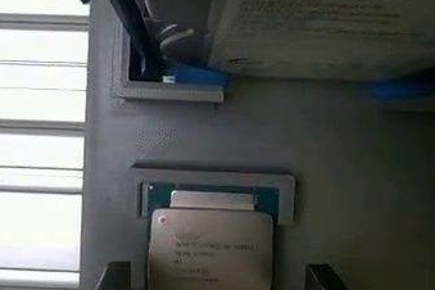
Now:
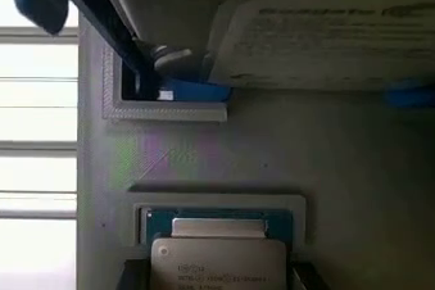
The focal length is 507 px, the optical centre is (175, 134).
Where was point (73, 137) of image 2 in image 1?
[81, 118]
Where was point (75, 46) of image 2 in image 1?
[85, 33]
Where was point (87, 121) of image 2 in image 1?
[95, 100]
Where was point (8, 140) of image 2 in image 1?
[21, 119]
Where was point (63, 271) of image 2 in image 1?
[69, 242]
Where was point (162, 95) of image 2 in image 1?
[165, 80]
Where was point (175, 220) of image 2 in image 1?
[173, 192]
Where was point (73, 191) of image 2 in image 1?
[80, 169]
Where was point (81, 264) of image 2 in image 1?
[86, 236]
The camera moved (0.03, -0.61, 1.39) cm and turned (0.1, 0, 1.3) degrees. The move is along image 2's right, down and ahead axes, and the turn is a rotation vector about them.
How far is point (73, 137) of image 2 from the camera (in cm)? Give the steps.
Match in image 1: (81, 118)
Lens distortion: small
Corrected for the turn = (81, 118) rotated by (-0.1, 0, -1.3) degrees = (81, 121)
Disparity in y = 121 - 137 = -16 px
Pixels from centre = 121 - 134 = -13 px
Depth = (focal length * move down - pixels from centre * move ahead) / disparity = (507 * (-0.61) - (-13) * 1.39) / (-16) = (-309.27 - (-18.07)) / (-16) = -291.2 / (-16) = 18.2 cm
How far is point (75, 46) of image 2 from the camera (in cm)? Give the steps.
Match in image 1: (85, 33)
Lens distortion: small
Corrected for the turn = (85, 33) rotated by (-0.1, 0, -1.3) degrees = (83, 36)
Disparity in y = 36 - 46 = -10 px
Pixels from centre = 36 - 134 = -98 px
Depth = (focal length * move down - pixels from centre * move ahead) / disparity = (507 * (-0.61) - (-98) * 1.39) / (-10) = (-309.27 - (-136.22)) / (-10) = -173.05 / (-10) = 17.3 cm
